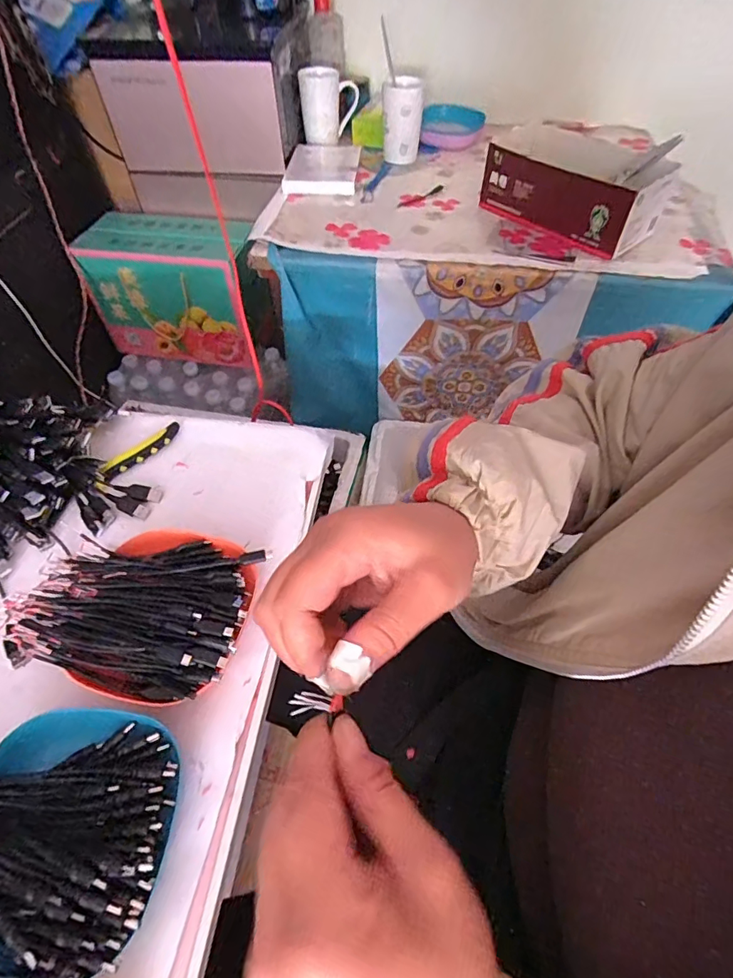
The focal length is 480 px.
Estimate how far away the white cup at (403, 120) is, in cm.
91.3
